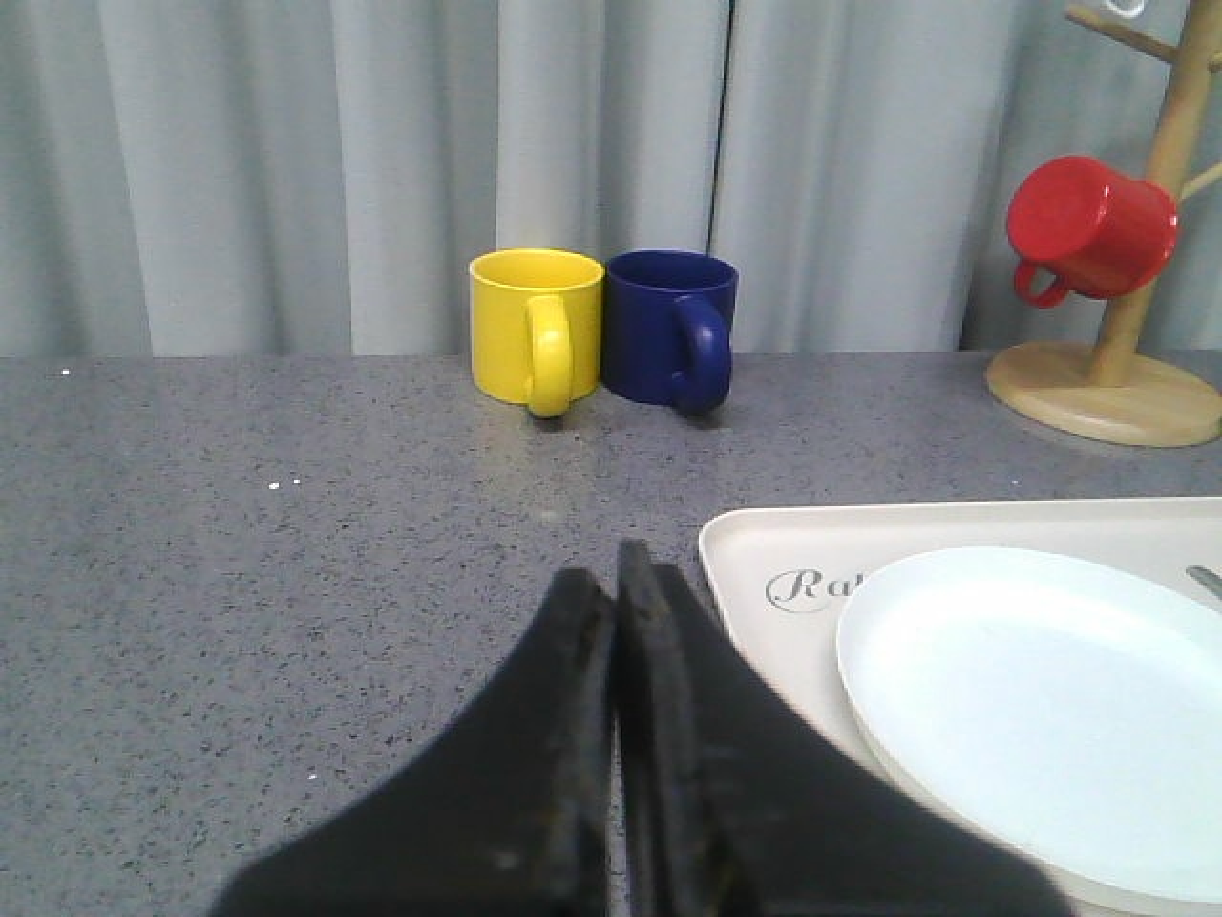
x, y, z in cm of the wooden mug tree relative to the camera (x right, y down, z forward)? 33.0, -1.6, 63.3
